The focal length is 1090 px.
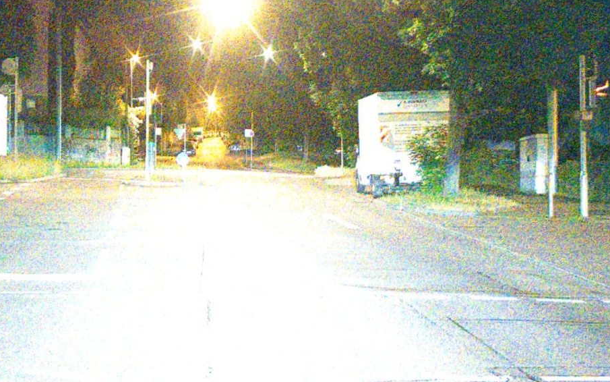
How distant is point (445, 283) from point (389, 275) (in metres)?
0.95

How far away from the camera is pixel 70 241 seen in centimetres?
1685

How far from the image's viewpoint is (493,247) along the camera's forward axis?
58.3 feet

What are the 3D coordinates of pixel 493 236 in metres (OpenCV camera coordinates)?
(3.30, 0.75, 19.40)

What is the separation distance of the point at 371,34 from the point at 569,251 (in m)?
27.1

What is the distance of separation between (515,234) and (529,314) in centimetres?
957

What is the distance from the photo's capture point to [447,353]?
8.42 meters

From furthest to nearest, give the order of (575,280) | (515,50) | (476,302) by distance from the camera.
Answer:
(515,50) > (575,280) > (476,302)

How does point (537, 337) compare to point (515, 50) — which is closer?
point (537, 337)

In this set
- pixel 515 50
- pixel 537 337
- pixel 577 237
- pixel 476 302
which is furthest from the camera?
pixel 515 50

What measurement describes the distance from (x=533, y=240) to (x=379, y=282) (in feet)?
21.3

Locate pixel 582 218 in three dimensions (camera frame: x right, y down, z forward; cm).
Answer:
(576, 53, 2307)

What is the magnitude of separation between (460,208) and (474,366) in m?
17.7

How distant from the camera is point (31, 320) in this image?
31.5 feet

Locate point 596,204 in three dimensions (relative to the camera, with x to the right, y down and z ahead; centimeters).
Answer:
(737, 32, 2814)

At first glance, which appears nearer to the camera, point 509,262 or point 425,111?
point 509,262

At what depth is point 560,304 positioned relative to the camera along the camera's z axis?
439 inches

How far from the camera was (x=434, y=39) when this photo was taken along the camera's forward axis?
26807 mm

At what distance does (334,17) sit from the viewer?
155 ft

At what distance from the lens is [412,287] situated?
1236cm

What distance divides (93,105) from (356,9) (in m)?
36.3

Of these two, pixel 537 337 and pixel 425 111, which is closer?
pixel 537 337

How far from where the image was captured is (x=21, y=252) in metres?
15.1
